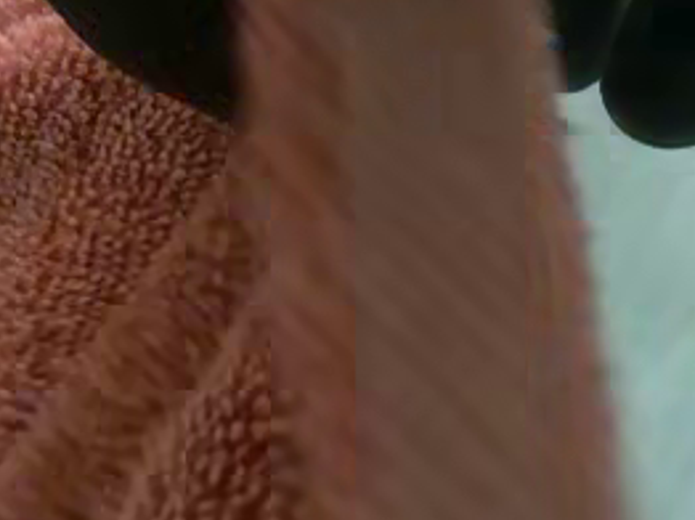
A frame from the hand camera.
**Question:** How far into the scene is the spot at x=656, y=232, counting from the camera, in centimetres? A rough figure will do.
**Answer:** 68 cm.

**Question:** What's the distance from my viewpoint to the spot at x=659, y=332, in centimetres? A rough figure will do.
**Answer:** 66 cm.

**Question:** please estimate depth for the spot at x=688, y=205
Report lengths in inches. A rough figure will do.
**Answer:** 26 in.

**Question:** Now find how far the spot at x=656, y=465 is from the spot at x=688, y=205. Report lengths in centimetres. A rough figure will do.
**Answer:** 17 cm.

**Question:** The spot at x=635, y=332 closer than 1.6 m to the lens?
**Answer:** Yes.

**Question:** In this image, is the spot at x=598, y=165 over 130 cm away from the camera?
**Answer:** No.

